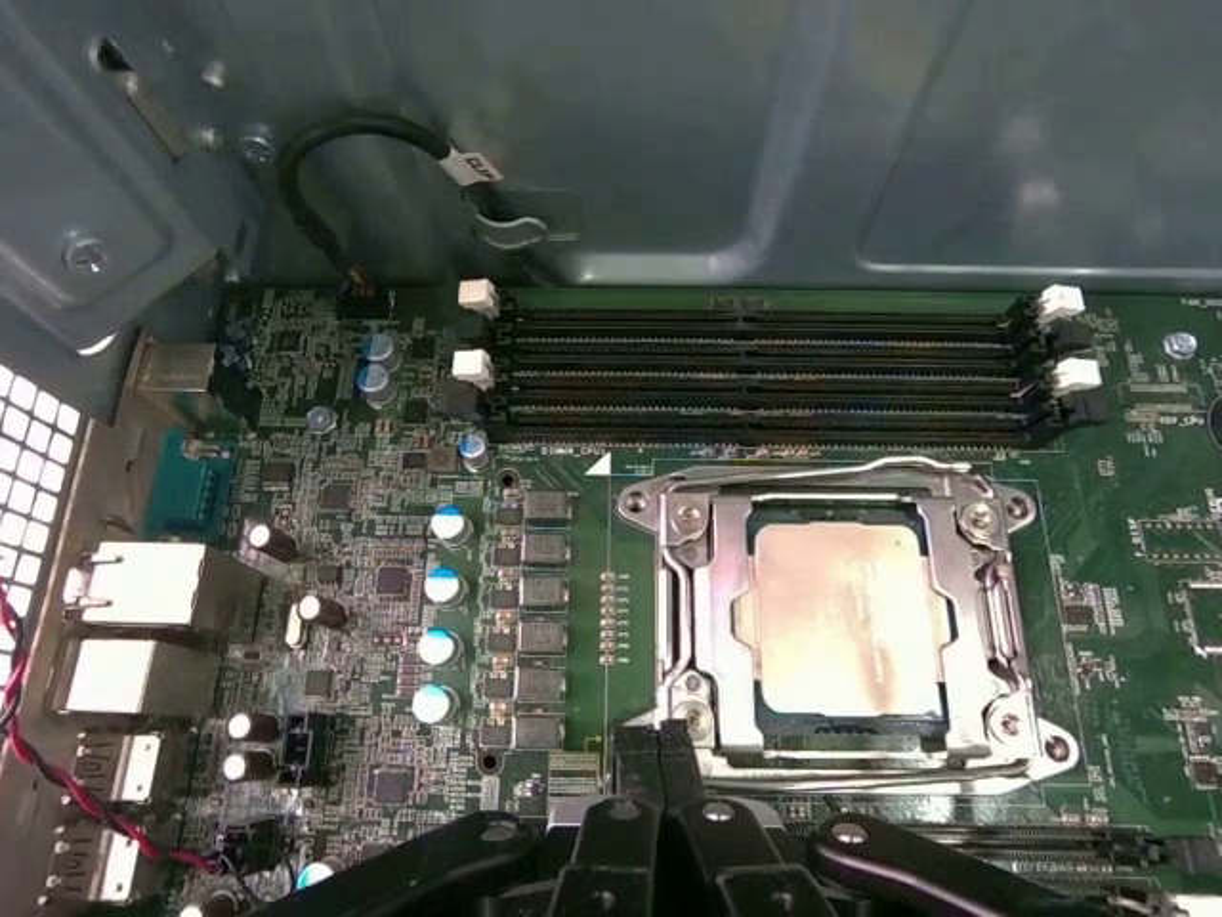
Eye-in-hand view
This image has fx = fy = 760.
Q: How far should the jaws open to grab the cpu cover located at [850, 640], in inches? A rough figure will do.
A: 2 in.
